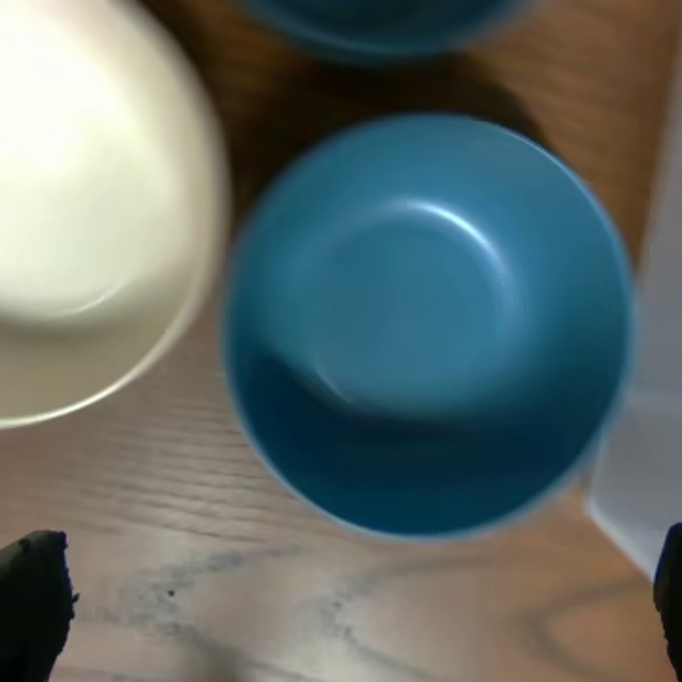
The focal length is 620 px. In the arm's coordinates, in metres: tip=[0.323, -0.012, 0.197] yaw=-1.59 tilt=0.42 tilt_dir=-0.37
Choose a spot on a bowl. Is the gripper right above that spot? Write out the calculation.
Bowl: at (429, 309)
Going straight down, the gripper lands at: (285, 391)
Offset right in the picture ≈ 0.070 m
Offset up in the picture ≈ 0.037 m
Picture right, in the arm's axes = (cos(yaw), sin(yaw)) = (cos(-1.59), sin(-1.59)) = (-0.019, -1.000)
Picture up, in the arm's axes = (-sin(yaw), cos(yaw)) = (1.000, -0.019)
Move = offset right × picture right + offset up × picture up = 0.070 × (-0.019, -1.000) + 0.037 × (1.000, -0.019) = (0.036, -0.071) m
Goal = tip + move = (0.323, -0.012) + (0.036, -0.071) = (0.359, -0.083) m
Distance to move = √(0.036² + (-0.071)²) = 0.080 m
Lined up (within 0.02 m)? 0.080 ≥ 0.02, so no
